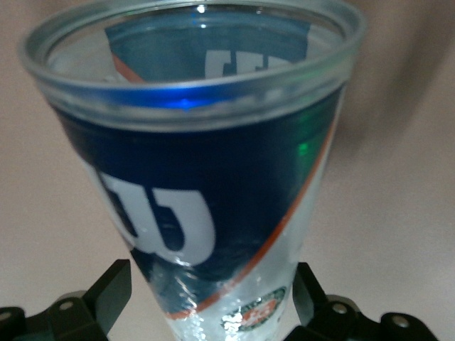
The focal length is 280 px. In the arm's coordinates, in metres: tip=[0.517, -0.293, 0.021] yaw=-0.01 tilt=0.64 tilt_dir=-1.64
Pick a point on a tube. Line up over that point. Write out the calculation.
Tube: pixel (193, 192)
Where the gripper would land: (216, 233)
Error right in the picture ≈ -0.001 m
Error up in the picture ≈ 0.085 m
Picture right, in the arm's axes = (cos(yaw), sin(yaw)) = (cos(-0.01), sin(-0.01)) = (1.000, -0.010)
Picture up, in the arm's axes = (-sin(yaw), cos(yaw)) = (0.010, 1.000)
Move = error right × picture right + error up × picture up = -0.001 × (1.000, -0.010) + 0.085 × (0.010, 1.000) = (0.000, 0.085) m
New position = tip + move = (0.517, -0.293) + (0.000, 0.085) = (0.517, -0.208) m
Distance to move = √(0.000² + 0.085²) = 0.085 m
Lined up to begin with (within 0.02 m)? 0.085 ≥ 0.02, so no
